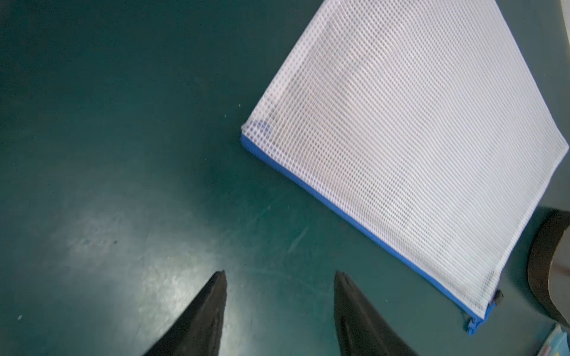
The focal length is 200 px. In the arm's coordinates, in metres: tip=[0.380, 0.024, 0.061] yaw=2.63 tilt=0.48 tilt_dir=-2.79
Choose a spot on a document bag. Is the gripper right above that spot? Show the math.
Document bag: at (416, 148)
Spot straight below the gripper: (260, 241)
Offset right in the picture ≈ 0.137 m
Offset up in the picture ≈ 0.063 m
Picture right, in the arm's axes = (cos(yaw), sin(yaw)) = (cos(2.63), sin(2.63)) = (-0.872, 0.490)
Picture up, in the arm's axes = (-sin(yaw), cos(yaw)) = (-0.490, -0.872)
Move = offset right · picture right + offset up · picture up = 0.137 · (-0.872, 0.490) + 0.063 · (-0.490, -0.872) = (-0.150, 0.012) m
Target = tip + move = (0.380, 0.024) + (-0.150, 0.012) = (0.230, 0.036) m
Length of the move = √((-0.150)² + 0.012²) = 0.150 m
Lined up (within 0.02 m)? 0.150 ≥ 0.02, so no
